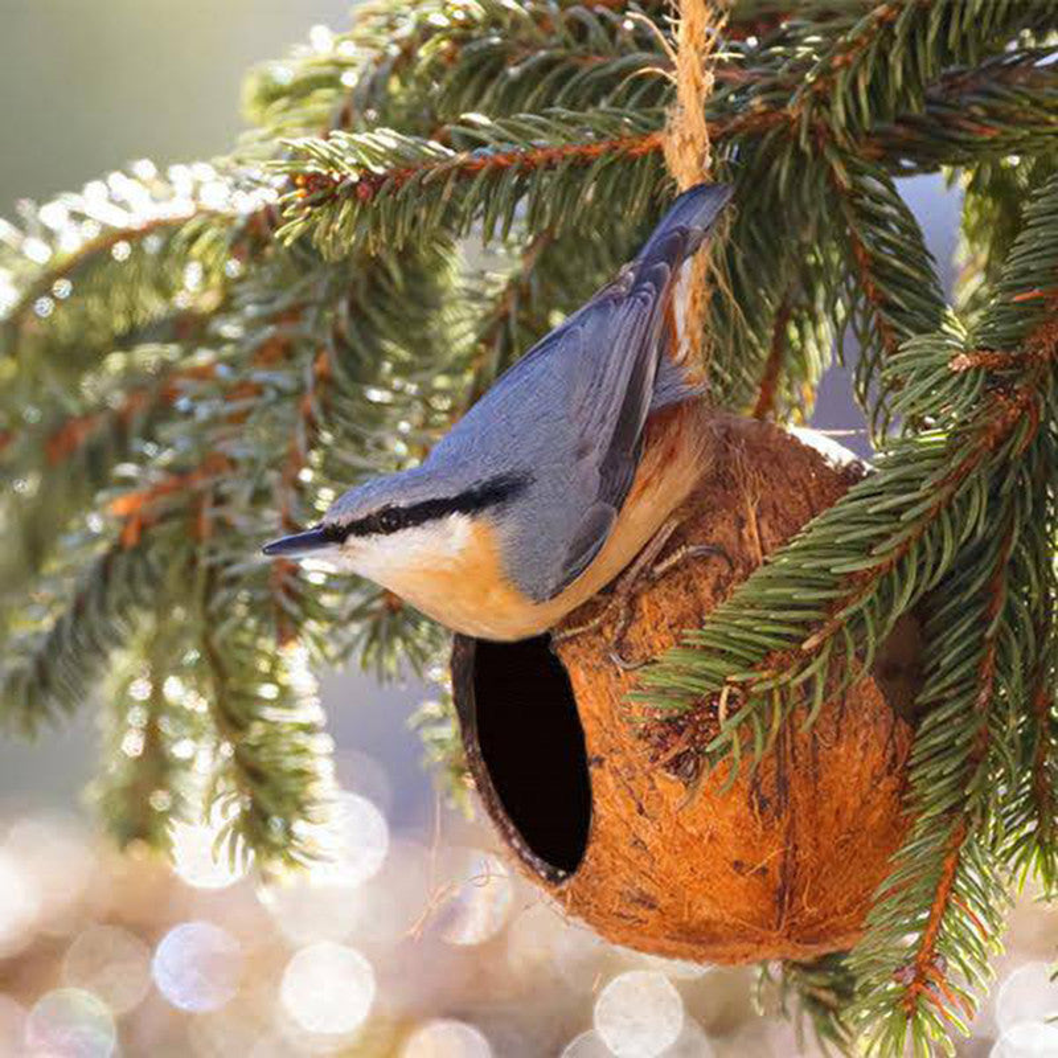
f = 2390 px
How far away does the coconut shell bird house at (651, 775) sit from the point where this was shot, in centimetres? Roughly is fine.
49 centimetres
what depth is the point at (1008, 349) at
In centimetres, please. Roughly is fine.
47 centimetres
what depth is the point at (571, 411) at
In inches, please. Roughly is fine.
20 inches
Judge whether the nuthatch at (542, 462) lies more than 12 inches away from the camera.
yes
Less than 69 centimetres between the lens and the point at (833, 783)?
yes
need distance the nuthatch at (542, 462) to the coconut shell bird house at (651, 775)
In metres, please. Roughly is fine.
0.07 metres
